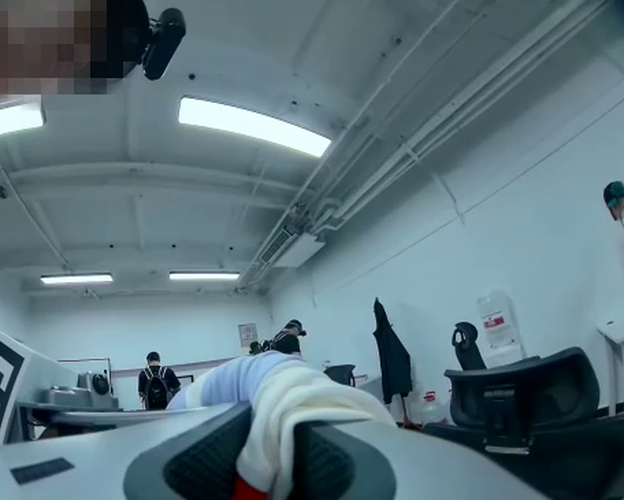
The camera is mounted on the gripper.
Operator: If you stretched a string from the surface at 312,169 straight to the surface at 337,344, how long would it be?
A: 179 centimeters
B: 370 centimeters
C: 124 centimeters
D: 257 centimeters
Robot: D: 257 centimeters
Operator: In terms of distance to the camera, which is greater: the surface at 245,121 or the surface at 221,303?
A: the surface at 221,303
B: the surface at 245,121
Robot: A: the surface at 221,303
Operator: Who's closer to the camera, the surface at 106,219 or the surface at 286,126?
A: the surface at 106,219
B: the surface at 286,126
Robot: B: the surface at 286,126
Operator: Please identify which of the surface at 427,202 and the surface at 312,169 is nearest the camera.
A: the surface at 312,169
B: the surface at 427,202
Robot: B: the surface at 427,202
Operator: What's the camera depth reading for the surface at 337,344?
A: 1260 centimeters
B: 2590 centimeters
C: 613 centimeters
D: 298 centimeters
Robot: D: 298 centimeters
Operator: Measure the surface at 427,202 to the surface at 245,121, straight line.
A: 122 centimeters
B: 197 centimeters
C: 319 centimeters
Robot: B: 197 centimeters
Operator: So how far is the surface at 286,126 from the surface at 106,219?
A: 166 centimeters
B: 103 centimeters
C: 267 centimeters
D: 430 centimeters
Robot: C: 267 centimeters
